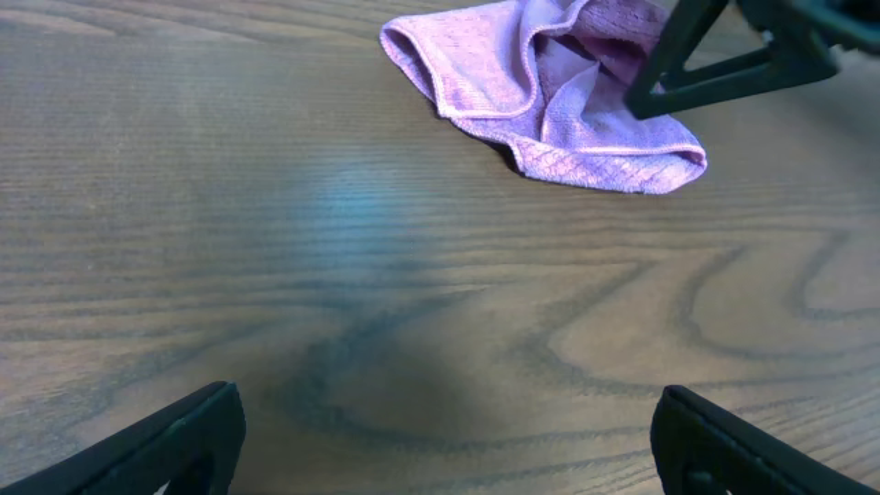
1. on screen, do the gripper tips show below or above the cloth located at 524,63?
below
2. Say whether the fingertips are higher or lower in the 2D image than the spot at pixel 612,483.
higher
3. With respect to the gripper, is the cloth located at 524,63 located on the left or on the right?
right
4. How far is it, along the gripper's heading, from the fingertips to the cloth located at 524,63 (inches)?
9.8
